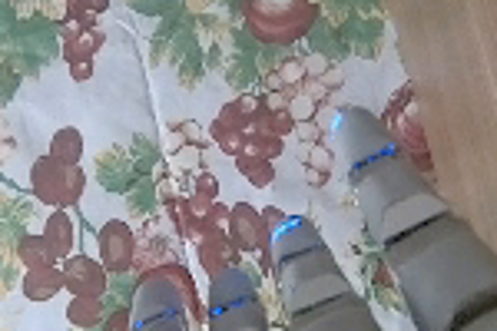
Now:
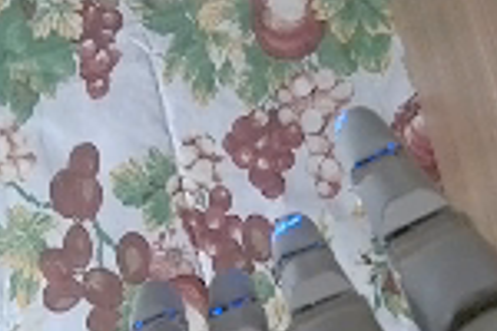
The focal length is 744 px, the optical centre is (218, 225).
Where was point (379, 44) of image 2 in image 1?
[371, 29]
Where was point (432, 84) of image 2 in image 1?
[426, 69]
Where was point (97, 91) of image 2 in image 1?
[81, 73]
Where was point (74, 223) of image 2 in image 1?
[56, 210]
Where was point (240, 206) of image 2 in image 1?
[227, 194]
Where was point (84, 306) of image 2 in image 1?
[64, 295]
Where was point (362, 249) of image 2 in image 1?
[352, 240]
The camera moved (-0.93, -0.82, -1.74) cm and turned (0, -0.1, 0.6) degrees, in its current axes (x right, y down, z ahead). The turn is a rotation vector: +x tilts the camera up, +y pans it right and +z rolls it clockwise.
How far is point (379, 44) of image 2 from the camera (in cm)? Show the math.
Match in image 1: (371, 29)
Lens distortion: small, but non-square pixels can throw off triangulation
Depth ≈ 56.5 cm
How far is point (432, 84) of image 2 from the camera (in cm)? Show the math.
Match in image 1: (426, 69)
Lens distortion: small, but non-square pixels can throw off triangulation
Depth ≈ 50.9 cm
